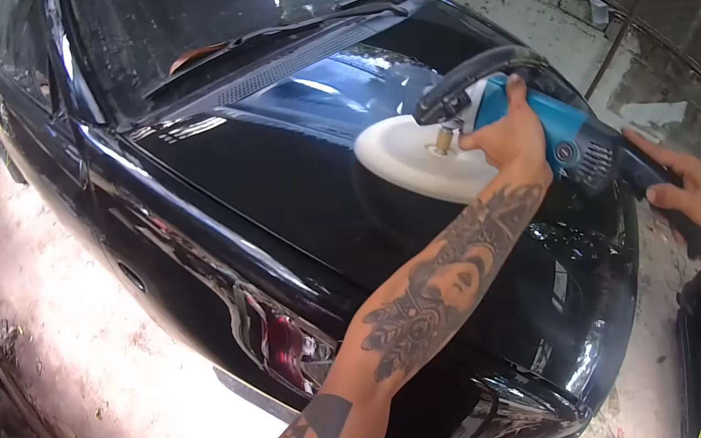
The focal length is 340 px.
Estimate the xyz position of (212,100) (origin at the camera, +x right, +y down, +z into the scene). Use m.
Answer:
(-0.229, -0.192, 0.497)

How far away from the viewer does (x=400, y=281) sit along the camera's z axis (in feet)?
0.923

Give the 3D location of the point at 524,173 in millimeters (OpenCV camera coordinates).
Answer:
(156, -42, 276)

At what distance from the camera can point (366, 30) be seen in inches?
29.26

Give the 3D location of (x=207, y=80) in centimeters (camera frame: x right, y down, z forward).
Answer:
(-25.4, -23.8, 51.6)

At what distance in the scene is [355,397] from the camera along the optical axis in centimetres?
22.7

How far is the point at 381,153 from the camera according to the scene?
424mm

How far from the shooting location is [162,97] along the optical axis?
47.8cm

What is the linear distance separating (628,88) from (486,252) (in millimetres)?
2607

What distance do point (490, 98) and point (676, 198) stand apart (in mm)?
229

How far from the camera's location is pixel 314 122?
0.492 m

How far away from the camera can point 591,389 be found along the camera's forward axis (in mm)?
454

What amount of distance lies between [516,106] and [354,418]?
0.318 m

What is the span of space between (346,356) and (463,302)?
108 mm

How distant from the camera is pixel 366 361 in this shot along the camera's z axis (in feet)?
0.828

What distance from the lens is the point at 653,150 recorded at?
23.2 centimetres

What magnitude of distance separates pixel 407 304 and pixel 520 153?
6.80 inches
